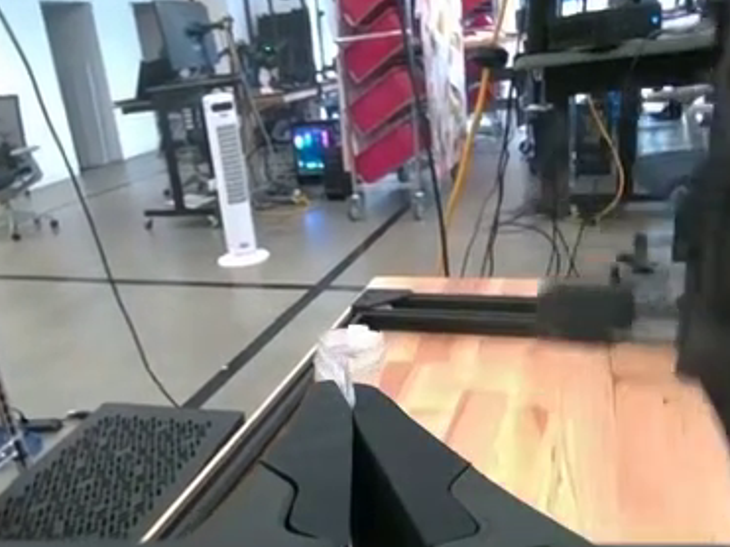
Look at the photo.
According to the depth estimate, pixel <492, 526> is 0.06 m from the camera.
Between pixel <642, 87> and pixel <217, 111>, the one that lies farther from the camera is pixel <217, 111>.
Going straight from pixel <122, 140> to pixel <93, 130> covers 0.25 m.
